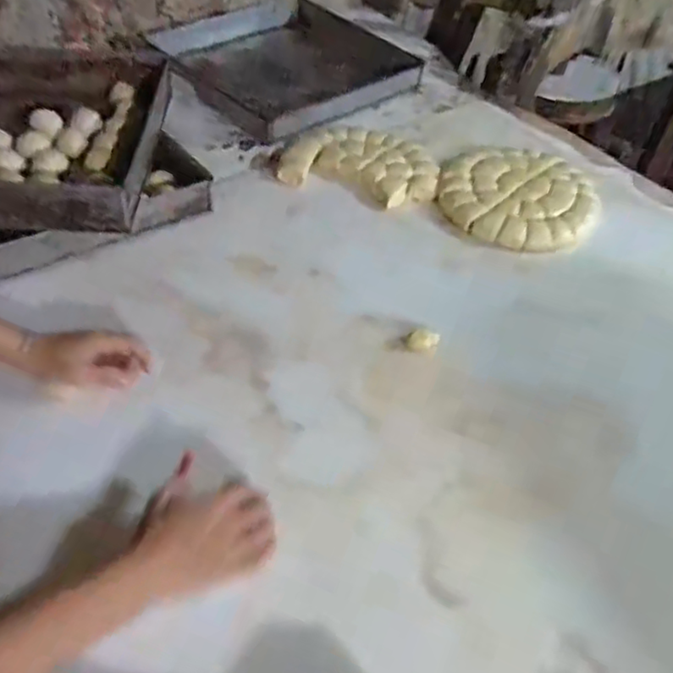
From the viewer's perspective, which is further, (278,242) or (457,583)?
(278,242)

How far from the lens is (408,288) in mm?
893

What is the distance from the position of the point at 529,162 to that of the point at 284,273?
0.520 meters

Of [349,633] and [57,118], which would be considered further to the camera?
[57,118]

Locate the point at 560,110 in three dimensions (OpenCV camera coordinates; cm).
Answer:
(54.3, -54.2, 158.4)

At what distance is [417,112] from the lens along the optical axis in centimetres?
132.0

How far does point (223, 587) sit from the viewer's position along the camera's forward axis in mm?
538

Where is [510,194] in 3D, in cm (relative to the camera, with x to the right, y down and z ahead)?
(28.1, -22.7, 104.2)

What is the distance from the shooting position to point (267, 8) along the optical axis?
165.0cm

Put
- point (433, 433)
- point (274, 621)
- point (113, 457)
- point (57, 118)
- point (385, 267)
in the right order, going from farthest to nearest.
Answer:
1. point (57, 118)
2. point (385, 267)
3. point (433, 433)
4. point (113, 457)
5. point (274, 621)

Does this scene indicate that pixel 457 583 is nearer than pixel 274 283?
Yes

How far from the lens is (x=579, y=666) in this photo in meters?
0.515

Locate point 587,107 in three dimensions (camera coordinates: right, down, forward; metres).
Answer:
(0.606, -0.546, 1.579)

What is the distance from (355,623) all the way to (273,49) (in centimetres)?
129.5

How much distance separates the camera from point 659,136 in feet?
6.227

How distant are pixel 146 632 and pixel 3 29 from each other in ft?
5.348

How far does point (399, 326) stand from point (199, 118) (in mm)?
649

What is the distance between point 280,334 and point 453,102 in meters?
0.819

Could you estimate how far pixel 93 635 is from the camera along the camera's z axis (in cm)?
48.0

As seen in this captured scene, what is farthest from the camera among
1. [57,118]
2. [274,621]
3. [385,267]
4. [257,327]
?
[57,118]

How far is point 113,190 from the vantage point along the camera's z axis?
82.1 cm

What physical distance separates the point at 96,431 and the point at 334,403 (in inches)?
10.73

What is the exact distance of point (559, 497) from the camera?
2.138 ft
